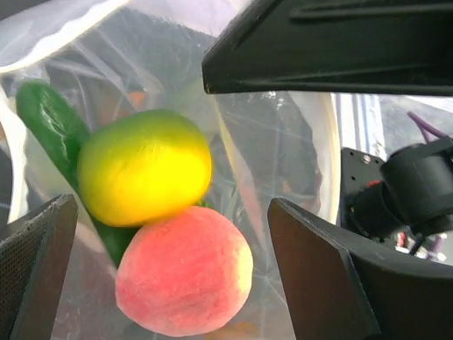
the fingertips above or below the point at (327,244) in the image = above
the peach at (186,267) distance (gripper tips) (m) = 0.041
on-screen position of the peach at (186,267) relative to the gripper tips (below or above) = below
